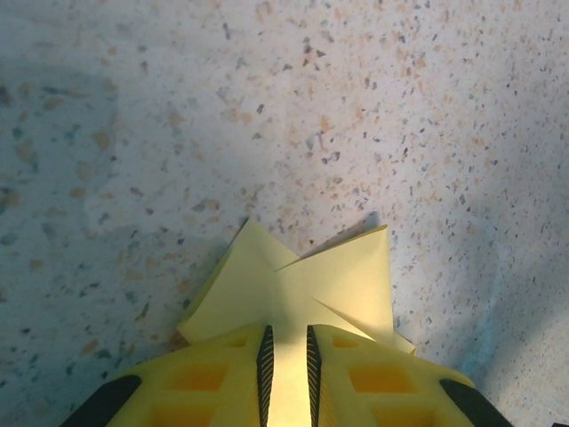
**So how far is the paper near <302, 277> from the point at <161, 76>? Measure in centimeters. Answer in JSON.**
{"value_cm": 6.2}

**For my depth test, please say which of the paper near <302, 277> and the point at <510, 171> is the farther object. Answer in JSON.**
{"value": "point at <510, 171>"}

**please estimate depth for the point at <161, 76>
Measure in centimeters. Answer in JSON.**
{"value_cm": 6.7}

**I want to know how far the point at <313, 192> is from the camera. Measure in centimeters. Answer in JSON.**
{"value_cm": 9.5}

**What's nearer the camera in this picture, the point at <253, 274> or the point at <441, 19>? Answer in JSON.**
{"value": "point at <253, 274>"}

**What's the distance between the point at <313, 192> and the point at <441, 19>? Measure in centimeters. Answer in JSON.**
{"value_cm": 7.4}

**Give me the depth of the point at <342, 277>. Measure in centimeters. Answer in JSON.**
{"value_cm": 10.7}

